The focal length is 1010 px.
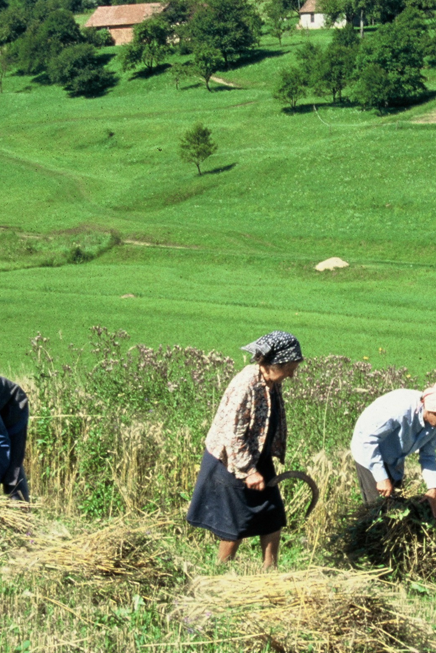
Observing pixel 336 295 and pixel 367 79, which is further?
pixel 367 79

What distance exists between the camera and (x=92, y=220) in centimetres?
5128

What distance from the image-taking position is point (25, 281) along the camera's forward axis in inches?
1345

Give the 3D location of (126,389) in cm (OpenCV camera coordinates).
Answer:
(-114, 78, 1296)

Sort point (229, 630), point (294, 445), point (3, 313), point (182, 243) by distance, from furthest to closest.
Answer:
point (182, 243), point (3, 313), point (294, 445), point (229, 630)

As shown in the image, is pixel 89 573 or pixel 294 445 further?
pixel 294 445

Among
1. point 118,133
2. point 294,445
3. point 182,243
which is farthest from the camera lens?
point 118,133

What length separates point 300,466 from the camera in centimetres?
1001

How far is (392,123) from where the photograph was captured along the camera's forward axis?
63760 millimetres

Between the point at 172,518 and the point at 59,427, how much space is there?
2.52 m

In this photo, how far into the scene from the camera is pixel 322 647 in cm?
641

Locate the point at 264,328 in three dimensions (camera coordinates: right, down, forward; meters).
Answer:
(1.12, 0.03, 24.36)

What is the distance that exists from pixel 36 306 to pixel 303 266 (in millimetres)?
14589

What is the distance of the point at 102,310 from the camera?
26.9 metres

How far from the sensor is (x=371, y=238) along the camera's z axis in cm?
4378

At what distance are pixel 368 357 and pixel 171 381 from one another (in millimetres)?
8281

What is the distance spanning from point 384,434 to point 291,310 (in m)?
20.5

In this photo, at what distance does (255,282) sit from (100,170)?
33.0 metres

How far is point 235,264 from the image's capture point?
40.3 metres

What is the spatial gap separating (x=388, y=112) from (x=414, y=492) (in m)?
62.8

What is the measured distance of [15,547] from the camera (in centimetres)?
748

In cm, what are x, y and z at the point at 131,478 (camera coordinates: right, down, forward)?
(-85, 148, 1035)

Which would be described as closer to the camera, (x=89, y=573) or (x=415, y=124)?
(x=89, y=573)
